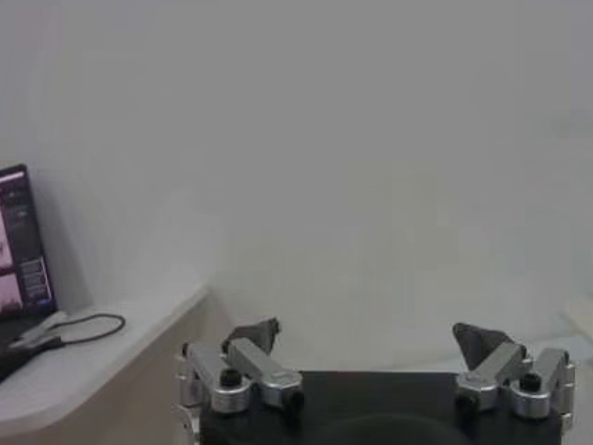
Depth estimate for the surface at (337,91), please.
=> ~66.8 cm
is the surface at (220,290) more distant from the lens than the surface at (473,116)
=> yes
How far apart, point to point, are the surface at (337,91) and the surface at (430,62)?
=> ~14.0 cm
